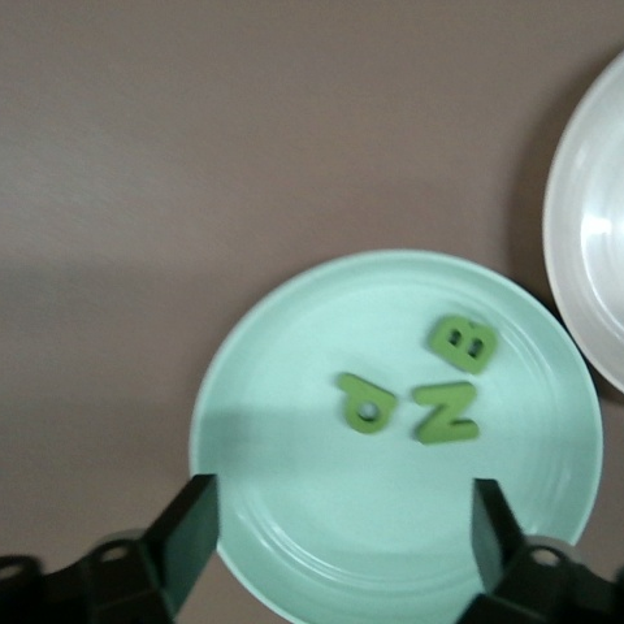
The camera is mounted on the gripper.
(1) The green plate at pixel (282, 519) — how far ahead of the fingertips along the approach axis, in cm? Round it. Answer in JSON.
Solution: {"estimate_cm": 9}
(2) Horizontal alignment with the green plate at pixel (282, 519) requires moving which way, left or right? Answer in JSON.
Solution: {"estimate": "left"}
